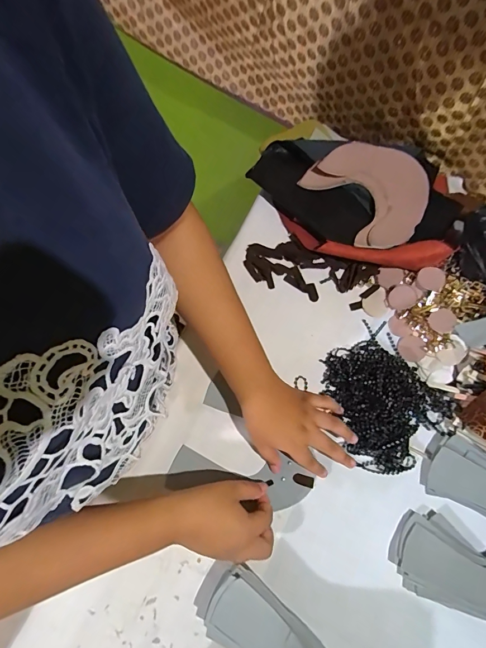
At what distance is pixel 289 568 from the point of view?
394mm

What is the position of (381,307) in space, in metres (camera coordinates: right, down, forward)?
(0.194, -0.023, 0.488)

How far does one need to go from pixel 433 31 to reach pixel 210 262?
0.405 meters

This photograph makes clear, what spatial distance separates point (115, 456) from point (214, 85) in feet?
2.375

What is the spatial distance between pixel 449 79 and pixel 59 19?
0.503 metres

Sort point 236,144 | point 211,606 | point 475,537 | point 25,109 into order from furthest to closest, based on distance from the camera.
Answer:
point 236,144
point 475,537
point 211,606
point 25,109

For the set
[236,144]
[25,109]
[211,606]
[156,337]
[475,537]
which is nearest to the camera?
[25,109]

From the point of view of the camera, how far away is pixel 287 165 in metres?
0.522

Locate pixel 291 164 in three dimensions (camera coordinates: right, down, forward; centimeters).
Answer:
(7.2, -23.8, 52.2)

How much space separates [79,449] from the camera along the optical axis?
23.7cm

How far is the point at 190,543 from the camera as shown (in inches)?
13.95

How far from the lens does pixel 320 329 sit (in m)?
0.479

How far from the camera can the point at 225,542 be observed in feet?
1.145

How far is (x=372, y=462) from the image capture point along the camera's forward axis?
0.428 meters

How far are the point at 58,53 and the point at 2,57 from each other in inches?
0.96

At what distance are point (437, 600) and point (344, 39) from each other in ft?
2.359

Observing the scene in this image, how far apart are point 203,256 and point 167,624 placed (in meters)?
0.396

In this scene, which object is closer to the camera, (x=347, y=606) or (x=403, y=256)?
(x=347, y=606)

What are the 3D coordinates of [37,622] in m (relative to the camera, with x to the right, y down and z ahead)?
(-0.219, 0.318, 0.372)

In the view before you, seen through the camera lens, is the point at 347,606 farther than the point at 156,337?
Yes

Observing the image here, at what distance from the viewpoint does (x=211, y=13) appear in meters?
0.584

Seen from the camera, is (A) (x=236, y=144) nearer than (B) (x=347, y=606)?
No

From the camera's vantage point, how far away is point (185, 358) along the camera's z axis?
453 mm
